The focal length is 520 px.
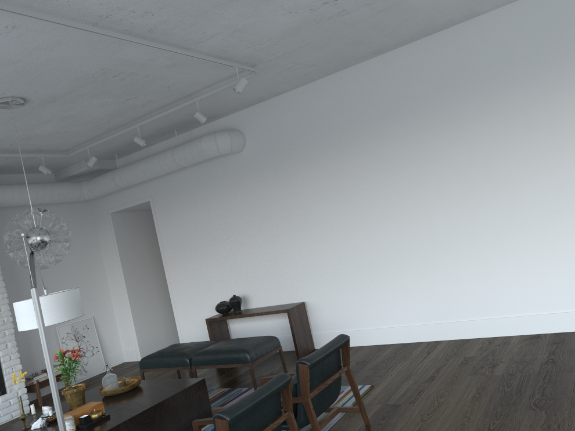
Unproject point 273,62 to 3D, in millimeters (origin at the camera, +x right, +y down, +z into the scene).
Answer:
(-143, -1541, 5176)

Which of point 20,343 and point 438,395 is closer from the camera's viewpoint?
point 438,395

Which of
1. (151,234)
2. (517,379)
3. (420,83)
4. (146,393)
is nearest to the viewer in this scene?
(517,379)

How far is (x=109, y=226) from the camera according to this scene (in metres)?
8.39

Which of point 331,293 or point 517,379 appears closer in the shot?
point 517,379

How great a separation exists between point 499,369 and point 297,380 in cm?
200

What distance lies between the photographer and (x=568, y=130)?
15.9 feet

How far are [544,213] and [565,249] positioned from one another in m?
0.40

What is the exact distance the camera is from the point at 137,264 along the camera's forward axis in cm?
861

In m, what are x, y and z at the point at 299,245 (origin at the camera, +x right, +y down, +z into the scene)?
(0.16, 0.37, 6.51)

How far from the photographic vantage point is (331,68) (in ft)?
19.1

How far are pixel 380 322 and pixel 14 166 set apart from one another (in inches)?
210

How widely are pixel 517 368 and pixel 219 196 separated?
429 centimetres

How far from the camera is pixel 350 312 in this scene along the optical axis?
622 cm

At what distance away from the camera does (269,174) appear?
6.65 meters

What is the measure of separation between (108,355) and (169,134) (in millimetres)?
3751

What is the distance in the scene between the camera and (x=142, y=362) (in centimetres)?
604

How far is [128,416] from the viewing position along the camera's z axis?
3962 mm

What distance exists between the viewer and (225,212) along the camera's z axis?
7.09 meters

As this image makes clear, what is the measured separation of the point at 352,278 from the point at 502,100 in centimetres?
255

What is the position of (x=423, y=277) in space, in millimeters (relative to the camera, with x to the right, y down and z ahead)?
(1505, 687, 5703)

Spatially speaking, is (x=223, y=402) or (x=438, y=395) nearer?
(x=438, y=395)

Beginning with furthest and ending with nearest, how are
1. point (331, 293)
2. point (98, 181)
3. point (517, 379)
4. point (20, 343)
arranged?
point (98, 181)
point (20, 343)
point (331, 293)
point (517, 379)
